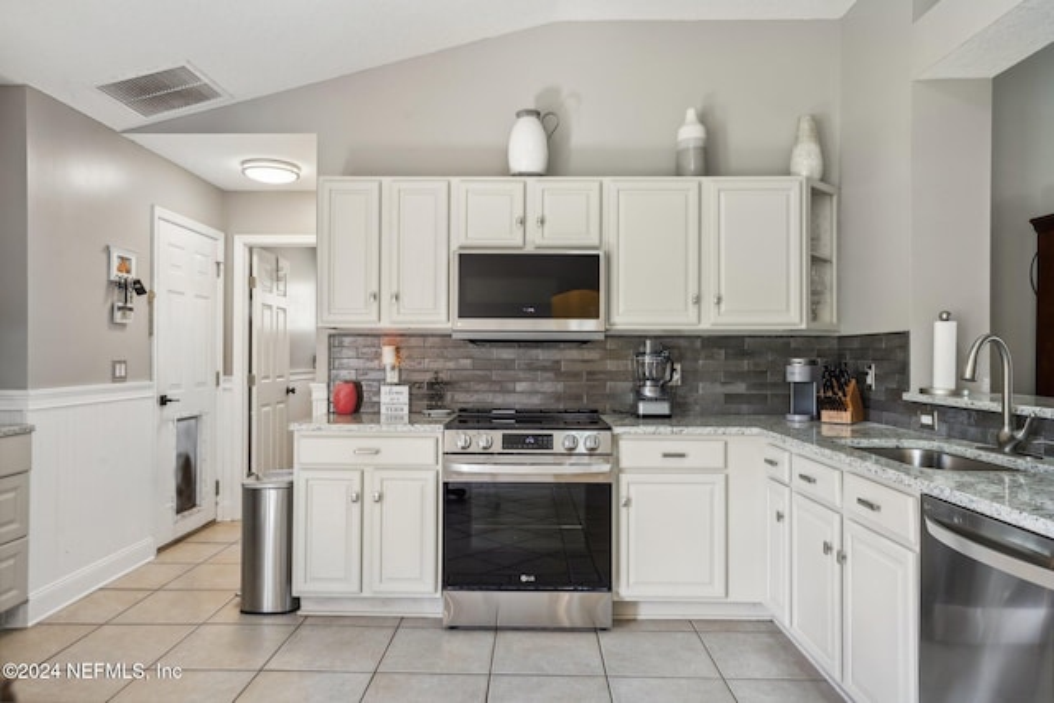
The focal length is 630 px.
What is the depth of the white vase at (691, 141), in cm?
331.8
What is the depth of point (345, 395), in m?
3.332
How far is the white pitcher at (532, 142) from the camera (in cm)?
326.8
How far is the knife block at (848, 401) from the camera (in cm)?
305.1
